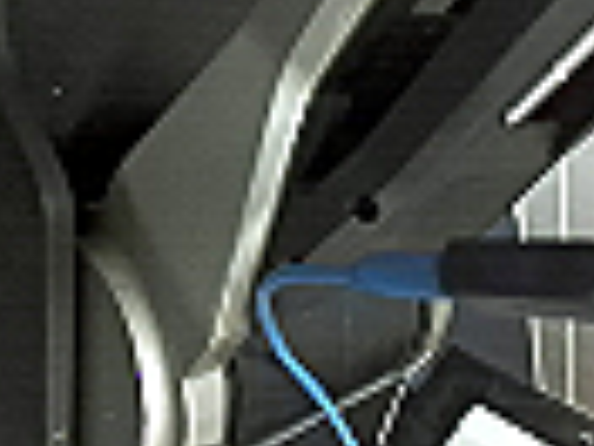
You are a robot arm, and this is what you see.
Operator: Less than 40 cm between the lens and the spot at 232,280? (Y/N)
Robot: Y
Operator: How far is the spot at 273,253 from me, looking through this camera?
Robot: Estimated at 20.0 cm.
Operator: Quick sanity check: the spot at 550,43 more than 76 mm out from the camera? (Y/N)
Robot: Y
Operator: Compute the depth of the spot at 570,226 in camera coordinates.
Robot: I'd say 127.8 cm.
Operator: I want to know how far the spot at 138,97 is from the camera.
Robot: 30.7 cm, roughly.
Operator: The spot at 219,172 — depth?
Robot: The spot at 219,172 sits about 19.5 cm away.
